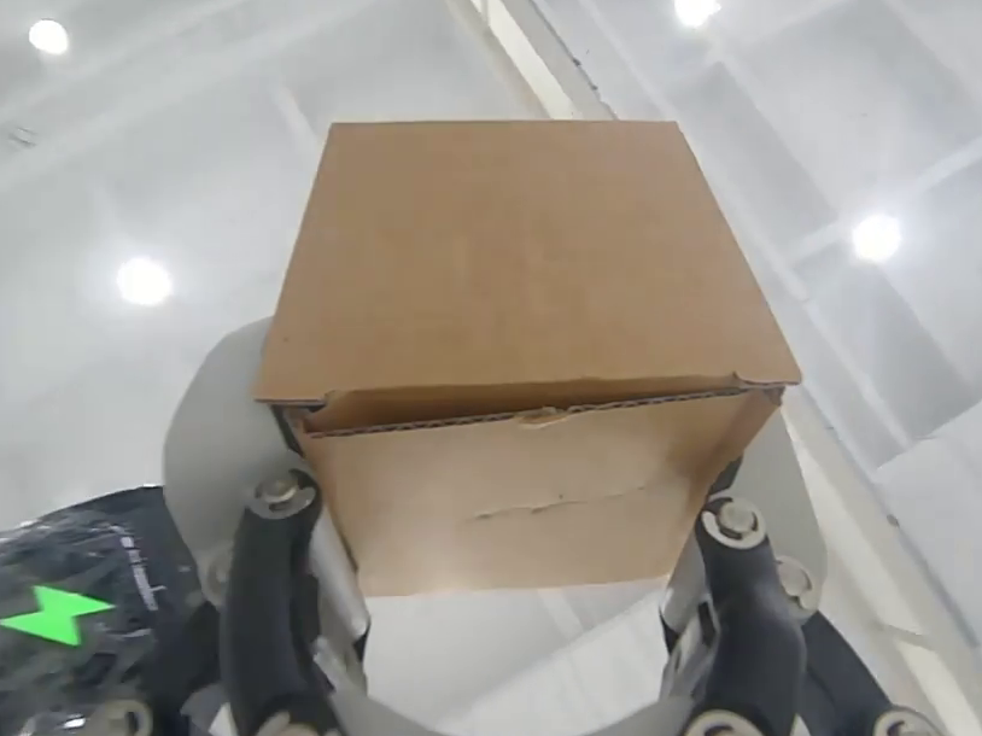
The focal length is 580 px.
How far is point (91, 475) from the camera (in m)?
4.374
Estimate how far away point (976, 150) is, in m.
5.009
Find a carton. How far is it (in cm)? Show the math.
Position in the image: (520, 355)
Edge pixels: (262, 362), (790, 350)
Size in the image = √((790 - 262)² + (362 - 350)²) = 528 px
Real size ≈ 8.0 cm
Depth = focal length · real size / size in the image = 580 · 8.0 / 528 = 8.8 cm
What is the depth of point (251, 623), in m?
0.072
